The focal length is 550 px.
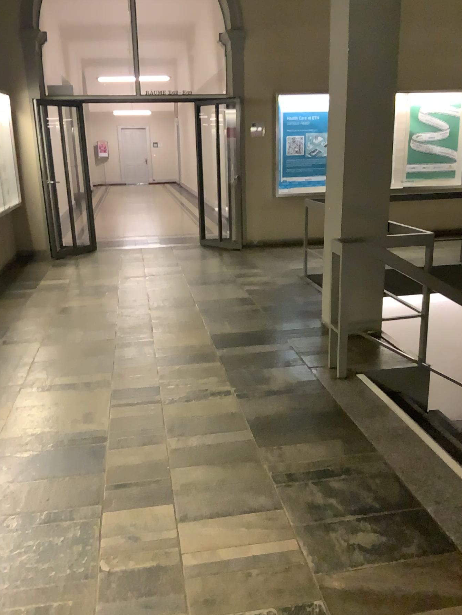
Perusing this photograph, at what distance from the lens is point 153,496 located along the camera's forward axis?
2.44 m

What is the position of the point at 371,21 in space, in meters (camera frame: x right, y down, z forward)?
(0.97, -1.98, 3.81)

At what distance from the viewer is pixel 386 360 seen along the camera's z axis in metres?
3.81

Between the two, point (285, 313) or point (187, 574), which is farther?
point (285, 313)

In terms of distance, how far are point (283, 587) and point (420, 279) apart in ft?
7.41

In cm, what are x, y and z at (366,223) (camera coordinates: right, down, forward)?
(101, -63, 411)

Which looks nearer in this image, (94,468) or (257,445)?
(94,468)

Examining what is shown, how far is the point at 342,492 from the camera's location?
2436 millimetres

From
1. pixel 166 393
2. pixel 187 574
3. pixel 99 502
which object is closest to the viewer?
pixel 187 574

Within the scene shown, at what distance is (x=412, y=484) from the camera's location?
2.48 metres

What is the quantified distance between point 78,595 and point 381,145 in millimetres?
3478

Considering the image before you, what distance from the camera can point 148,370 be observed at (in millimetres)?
3793

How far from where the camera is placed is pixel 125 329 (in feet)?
15.2

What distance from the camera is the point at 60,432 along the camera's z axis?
3.00m

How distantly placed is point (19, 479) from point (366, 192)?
3.02 metres

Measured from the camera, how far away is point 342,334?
3.95m

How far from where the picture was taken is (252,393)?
3.42 m

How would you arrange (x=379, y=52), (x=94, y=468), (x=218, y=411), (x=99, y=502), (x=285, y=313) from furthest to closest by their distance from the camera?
(x=285, y=313) → (x=379, y=52) → (x=218, y=411) → (x=94, y=468) → (x=99, y=502)

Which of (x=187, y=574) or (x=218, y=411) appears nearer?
(x=187, y=574)

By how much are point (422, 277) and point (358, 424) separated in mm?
1128

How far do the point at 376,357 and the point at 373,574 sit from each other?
215 cm

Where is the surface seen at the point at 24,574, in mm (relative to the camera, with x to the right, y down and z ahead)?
(-750, 972, 2002)

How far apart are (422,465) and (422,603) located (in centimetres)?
85
